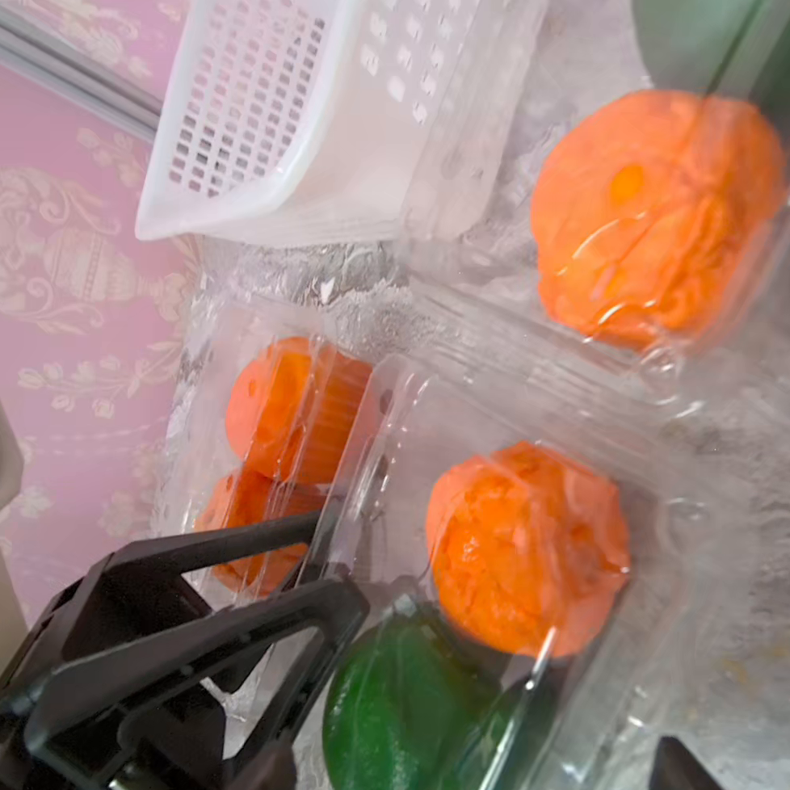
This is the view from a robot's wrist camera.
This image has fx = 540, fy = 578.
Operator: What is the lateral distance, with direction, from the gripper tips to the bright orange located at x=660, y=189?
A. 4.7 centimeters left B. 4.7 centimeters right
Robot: B
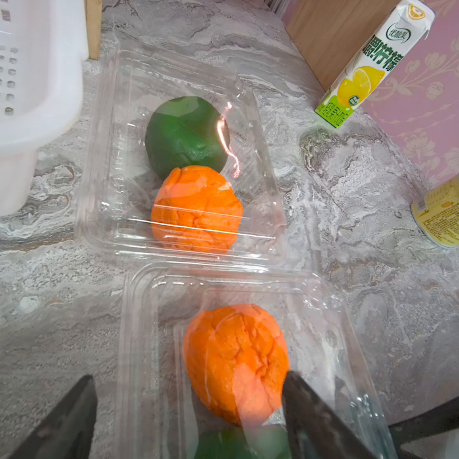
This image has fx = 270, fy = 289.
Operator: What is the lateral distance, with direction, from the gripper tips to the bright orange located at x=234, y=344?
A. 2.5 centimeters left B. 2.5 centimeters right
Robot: B
